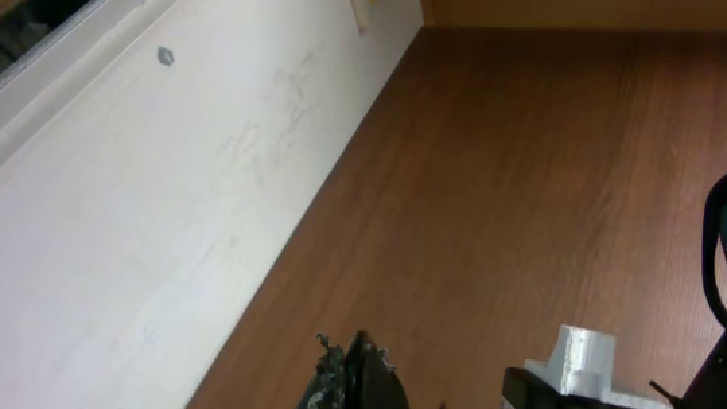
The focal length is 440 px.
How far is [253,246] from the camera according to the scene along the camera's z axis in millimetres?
619

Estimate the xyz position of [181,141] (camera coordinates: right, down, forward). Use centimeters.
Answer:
(-20.0, -6.8, 47.9)

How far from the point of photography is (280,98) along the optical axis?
1.998 feet

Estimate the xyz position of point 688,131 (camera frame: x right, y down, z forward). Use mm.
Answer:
(458, -103, 618)

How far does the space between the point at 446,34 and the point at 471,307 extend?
606mm

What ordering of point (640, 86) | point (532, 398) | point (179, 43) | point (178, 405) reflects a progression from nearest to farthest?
1. point (532, 398)
2. point (179, 43)
3. point (178, 405)
4. point (640, 86)

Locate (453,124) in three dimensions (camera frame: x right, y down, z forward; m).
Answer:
(0.152, -0.135, 0.749)

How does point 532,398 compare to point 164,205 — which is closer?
point 532,398

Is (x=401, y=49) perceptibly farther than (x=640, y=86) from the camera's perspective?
Yes

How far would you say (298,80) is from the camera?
2.077ft

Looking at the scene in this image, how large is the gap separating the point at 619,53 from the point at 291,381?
2.433 feet

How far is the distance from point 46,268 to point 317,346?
31.5 cm

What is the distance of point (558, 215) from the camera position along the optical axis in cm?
59.0

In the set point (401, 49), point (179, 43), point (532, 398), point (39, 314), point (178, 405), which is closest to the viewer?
point (532, 398)

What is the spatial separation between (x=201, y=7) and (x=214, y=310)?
0.367 metres

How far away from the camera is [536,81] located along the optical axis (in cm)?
75.9

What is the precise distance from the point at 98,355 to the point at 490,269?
0.463 m

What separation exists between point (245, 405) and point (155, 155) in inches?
12.76

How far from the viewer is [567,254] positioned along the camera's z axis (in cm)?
55.2

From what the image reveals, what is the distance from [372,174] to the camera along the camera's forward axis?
0.727m

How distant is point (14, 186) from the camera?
0.348 m

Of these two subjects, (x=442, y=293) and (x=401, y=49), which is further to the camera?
(x=401, y=49)

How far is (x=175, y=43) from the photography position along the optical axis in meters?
0.452
